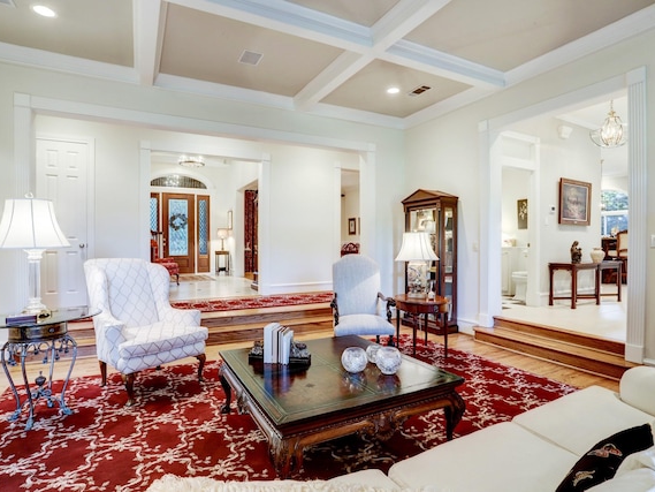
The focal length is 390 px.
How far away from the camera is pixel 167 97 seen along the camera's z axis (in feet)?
14.8

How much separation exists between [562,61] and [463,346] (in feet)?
10.4

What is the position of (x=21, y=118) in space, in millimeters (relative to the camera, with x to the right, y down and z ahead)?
(-3041, -1270, 3926)

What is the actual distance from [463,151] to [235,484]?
4999 mm

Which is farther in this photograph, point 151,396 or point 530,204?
point 530,204

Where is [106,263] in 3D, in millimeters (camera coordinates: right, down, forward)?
(-2044, 160, 3636)

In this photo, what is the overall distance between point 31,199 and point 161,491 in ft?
9.34

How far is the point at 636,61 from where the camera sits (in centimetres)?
330

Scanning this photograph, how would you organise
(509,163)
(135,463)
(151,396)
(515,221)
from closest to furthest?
(135,463), (151,396), (509,163), (515,221)

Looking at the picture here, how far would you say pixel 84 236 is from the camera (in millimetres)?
5544

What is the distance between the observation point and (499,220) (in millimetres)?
4778

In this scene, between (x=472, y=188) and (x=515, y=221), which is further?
(x=515, y=221)

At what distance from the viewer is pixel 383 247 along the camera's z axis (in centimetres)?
585

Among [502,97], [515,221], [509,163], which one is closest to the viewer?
[502,97]

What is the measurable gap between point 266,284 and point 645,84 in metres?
5.50

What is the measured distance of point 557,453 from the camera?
136 cm

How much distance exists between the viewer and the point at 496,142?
4.71 metres

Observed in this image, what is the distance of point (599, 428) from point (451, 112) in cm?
450

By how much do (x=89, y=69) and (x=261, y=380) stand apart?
3.91 metres

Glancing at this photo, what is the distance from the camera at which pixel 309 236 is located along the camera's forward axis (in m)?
7.11

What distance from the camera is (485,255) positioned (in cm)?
476

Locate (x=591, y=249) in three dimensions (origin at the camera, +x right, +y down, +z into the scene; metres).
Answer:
(4.59, 0.06, 6.62)

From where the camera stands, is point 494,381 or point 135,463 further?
point 494,381
